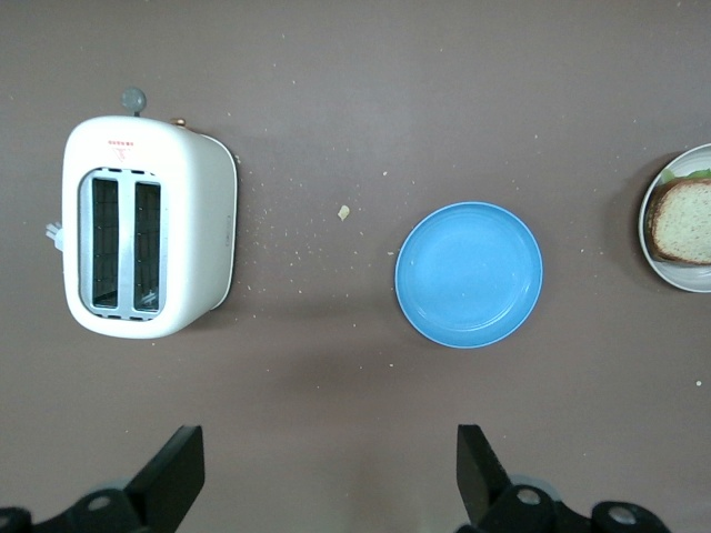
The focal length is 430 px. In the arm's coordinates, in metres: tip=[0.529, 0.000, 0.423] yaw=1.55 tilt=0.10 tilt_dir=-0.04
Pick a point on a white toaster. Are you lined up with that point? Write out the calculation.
White toaster: pixel (144, 238)
Going straight down, the gripper lands at: (352, 257)
Gap right in the picture: about -0.214 m
Gap up in the picture: about 0.046 m
Picture right, in the arm's axes = (cos(yaw), sin(yaw)) = (cos(1.55), sin(1.55)) = (0.021, 1.000)
Picture up, in the arm's axes = (-sin(yaw), cos(yaw)) = (-1.000, 0.021)
Move = gap right * picture right + gap up * picture up = -0.214 * (0.021, 1.000) + 0.046 * (-1.000, 0.021) = (-0.050, -0.213) m
Goal = tip + move = (0.529, 0.000) + (-0.050, -0.213) = (0.479, -0.213) m
Distance to move = sqrt((-0.050)^2 + (-0.213)^2) = 0.219 m
Lined up (within 0.02 m)? 0.219 >= 0.02, so no
